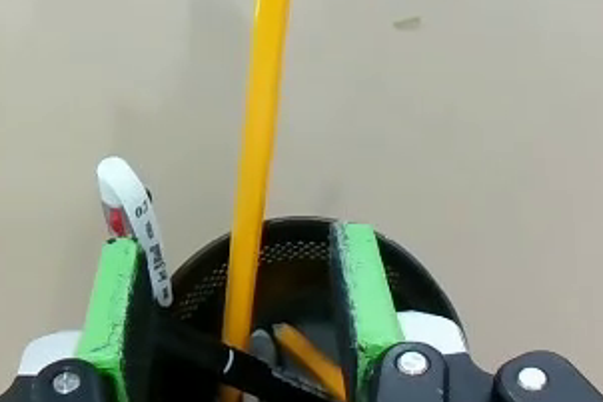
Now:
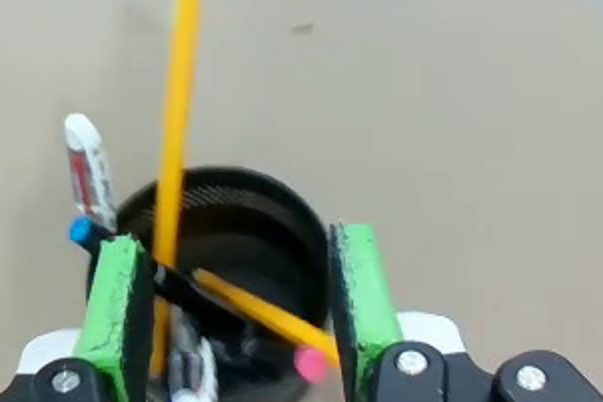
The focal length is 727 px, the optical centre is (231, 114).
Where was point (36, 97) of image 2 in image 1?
[91, 102]
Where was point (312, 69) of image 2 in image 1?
[413, 72]
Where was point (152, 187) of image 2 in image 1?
[214, 234]
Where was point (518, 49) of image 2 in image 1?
out of view
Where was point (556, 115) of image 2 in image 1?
out of view
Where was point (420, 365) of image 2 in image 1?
on the gripper
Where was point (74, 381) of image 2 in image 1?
on the gripper
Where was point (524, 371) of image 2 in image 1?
on the gripper
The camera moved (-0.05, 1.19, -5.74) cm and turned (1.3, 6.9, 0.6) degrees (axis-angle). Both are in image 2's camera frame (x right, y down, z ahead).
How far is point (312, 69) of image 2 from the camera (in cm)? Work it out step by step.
Same point in image 1: (413, 72)
Lens distortion: small
Without the rotation = (413, 72) rotated by (-1.3, -6.9, -0.6) degrees = (322, 88)
Disparity in y = 88 − 69 = 19 px
Pixels from centre = 88 − 114 = -26 px
Depth = (focal length × move down − pixels from centre × move ahead) / disparity = (727 × 1.19 − (-26) × (-5.74)) / 19 = (865.13 − 149.24) / 19 = 715.89 / 19 = 37.7 cm
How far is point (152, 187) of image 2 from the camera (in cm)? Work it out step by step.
Same point in image 1: (214, 234)
Lens distortion: small
Without the rotation = (214, 234) rotated by (-1.3, -6.9, -0.6) degrees = (127, 253)
Disparity in y = 253 − 187 = 66 px
Pixels from centre = 253 − 114 = 139 px
Depth = (focal length × move down − pixels from centre × move ahead) / disparity = (727 × 1.19 − 139 × (-5.74)) / 66 = (865.13 − (-797.86)) / 66 = 1662.99 / 66 = 25.2 cm
